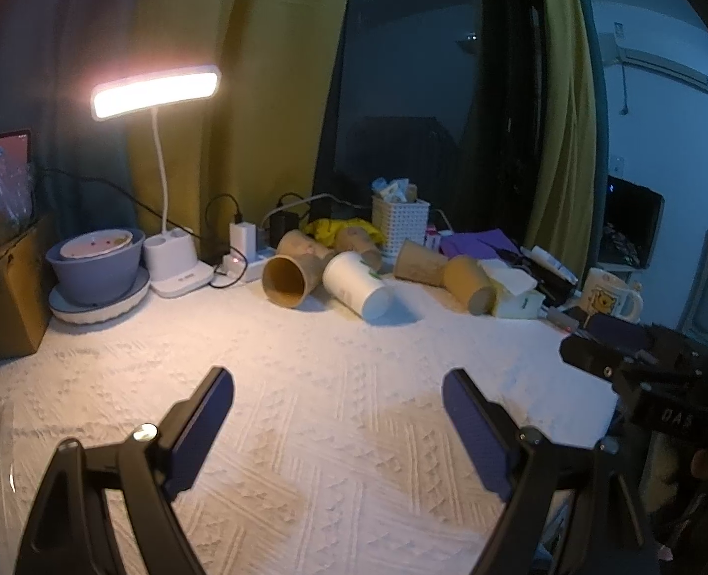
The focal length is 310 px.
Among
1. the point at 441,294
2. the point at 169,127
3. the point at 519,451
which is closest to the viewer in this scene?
the point at 519,451

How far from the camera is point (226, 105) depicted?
15.61 inches

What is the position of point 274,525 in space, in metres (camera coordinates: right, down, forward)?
(-0.049, 0.155, 0.147)

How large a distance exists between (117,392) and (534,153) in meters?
1.341

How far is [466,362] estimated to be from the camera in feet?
1.102

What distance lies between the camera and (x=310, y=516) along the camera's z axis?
0.158 meters

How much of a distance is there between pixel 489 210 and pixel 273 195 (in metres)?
0.927

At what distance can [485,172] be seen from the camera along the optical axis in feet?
3.632

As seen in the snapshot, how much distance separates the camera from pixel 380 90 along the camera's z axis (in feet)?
2.115

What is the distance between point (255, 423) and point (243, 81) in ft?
1.592

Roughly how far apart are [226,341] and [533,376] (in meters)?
0.369

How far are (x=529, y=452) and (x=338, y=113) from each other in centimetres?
67.6

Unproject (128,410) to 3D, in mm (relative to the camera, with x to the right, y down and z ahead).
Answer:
(-200, 110, 199)

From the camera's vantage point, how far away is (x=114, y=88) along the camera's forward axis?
185 mm

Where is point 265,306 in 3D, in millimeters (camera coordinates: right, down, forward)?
(-121, 26, 404)

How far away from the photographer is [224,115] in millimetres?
405

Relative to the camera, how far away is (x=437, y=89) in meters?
0.804

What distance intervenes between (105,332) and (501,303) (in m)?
0.550

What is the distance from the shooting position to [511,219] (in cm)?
108.7

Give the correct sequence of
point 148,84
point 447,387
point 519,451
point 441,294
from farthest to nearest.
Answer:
point 441,294 > point 148,84 > point 447,387 > point 519,451

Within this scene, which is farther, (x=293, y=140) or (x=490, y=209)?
(x=490, y=209)

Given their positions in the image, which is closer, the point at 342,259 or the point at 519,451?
the point at 519,451

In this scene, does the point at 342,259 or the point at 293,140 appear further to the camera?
the point at 293,140
